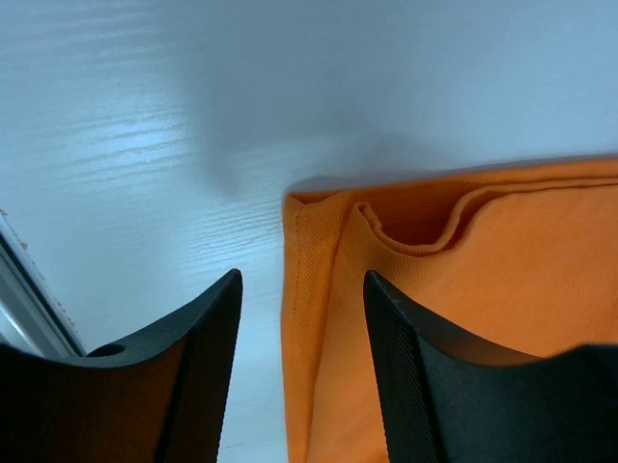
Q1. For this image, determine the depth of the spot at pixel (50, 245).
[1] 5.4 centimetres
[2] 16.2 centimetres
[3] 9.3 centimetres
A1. 2

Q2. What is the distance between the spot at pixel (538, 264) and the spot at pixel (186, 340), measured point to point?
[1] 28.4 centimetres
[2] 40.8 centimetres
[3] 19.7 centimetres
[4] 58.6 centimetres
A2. 3

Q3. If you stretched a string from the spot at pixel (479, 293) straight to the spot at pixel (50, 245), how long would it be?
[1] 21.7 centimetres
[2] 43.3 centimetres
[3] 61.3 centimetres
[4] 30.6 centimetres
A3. 1

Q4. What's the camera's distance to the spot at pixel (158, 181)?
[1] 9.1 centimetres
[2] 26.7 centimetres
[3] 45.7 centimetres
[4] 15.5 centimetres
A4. 4

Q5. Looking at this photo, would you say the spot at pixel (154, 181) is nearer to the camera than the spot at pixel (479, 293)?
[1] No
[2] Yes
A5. 2

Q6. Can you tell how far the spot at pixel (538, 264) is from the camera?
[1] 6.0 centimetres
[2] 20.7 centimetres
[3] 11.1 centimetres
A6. 2

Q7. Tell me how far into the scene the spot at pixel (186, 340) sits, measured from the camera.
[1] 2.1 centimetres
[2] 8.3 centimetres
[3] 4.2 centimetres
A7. 2

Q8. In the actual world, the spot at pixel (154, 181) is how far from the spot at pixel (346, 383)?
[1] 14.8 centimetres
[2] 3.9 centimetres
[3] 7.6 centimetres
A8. 1

